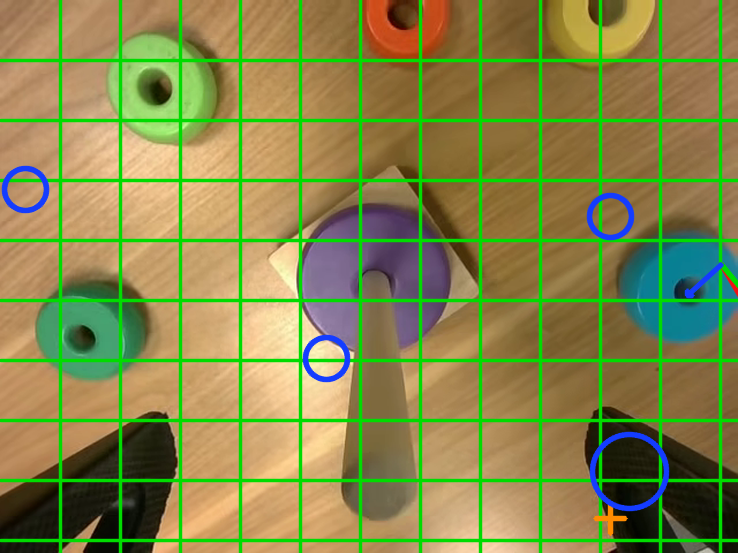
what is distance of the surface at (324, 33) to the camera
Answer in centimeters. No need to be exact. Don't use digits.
Twenty-three centimetres.
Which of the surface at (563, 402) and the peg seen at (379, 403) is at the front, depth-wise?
The peg seen at (379, 403).
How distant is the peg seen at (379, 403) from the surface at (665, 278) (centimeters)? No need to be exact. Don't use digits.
Twenty-one centimetres.
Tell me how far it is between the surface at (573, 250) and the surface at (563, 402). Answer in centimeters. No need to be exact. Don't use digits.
Ten centimetres.
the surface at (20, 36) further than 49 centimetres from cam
No.
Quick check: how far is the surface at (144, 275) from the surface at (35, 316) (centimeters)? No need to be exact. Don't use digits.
Seven centimetres.
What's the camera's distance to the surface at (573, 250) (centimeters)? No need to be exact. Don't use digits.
Twenty-six centimetres.
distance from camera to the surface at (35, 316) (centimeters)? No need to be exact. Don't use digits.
Twenty-seven centimetres.
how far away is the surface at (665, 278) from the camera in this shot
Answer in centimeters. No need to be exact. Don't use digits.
Twenty-four centimetres.
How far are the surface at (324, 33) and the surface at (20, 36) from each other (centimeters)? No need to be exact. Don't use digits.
Sixteen centimetres.
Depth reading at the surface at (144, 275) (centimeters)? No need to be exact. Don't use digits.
Twenty-six centimetres.
